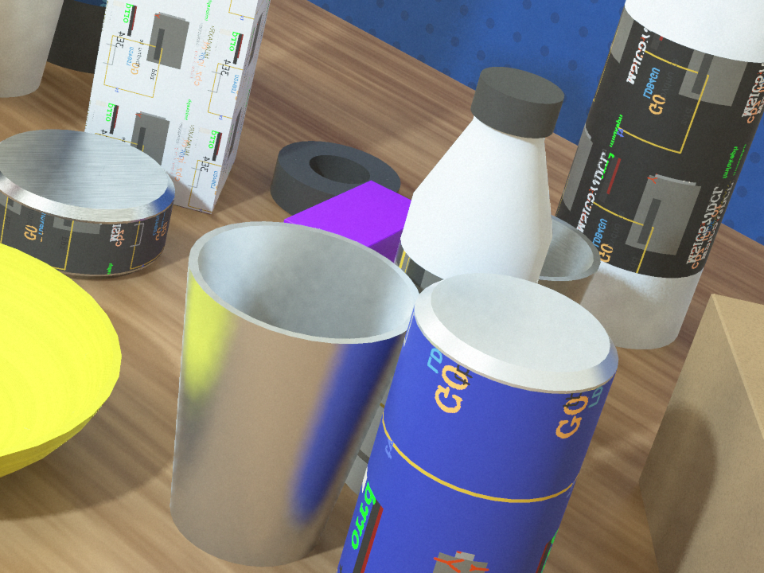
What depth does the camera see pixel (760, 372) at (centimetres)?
57.9 centimetres

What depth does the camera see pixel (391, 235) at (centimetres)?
70.5 centimetres

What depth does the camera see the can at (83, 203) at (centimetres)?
69.1 centimetres

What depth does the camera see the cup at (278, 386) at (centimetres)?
51.6 centimetres

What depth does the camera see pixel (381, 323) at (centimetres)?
56.6 centimetres

